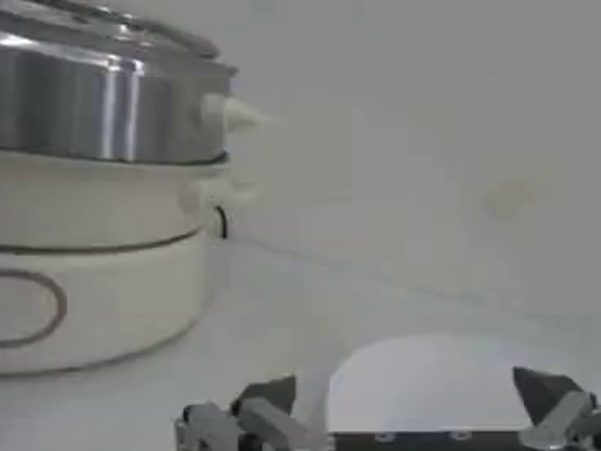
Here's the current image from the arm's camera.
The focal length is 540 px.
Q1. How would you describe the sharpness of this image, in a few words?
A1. Soft and somewhat blurry

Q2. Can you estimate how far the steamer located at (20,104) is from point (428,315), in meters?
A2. 0.454m

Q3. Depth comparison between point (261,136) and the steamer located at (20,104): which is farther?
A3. Point (261,136)

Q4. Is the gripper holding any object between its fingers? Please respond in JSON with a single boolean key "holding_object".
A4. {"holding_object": false}

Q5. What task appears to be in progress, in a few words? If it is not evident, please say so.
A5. Not evident from this image

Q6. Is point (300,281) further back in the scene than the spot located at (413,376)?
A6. Yes

